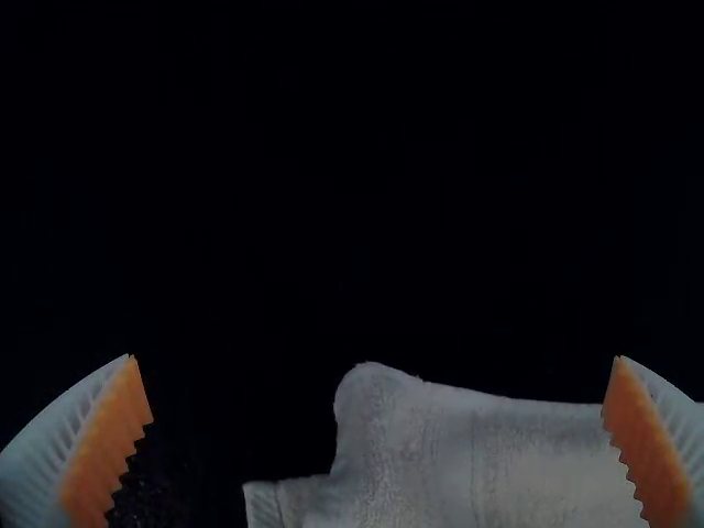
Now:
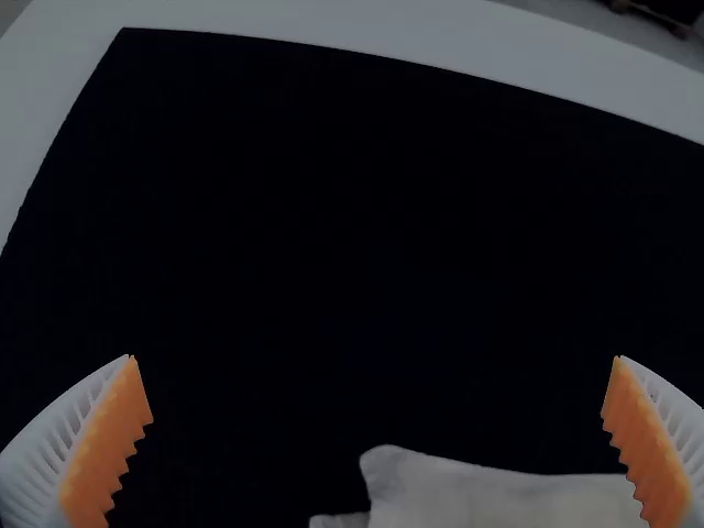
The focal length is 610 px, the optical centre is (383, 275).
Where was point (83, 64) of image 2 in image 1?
out of view
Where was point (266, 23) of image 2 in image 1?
out of view
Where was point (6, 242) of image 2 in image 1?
out of view
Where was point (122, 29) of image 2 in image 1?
out of view
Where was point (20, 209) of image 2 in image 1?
out of view
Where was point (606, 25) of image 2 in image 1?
out of view
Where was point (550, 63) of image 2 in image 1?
out of view
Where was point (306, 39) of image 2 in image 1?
out of view
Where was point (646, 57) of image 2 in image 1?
out of view
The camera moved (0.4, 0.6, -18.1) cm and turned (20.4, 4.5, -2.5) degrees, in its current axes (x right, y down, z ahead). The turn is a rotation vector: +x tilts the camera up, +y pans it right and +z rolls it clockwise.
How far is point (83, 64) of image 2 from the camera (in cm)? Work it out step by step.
Match in image 1: out of view, so can't triangulate
Depth by eye: about 61.4 cm
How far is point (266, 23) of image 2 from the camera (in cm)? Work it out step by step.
Match in image 1: out of view, so can't triangulate
Depth by eye: about 72.5 cm
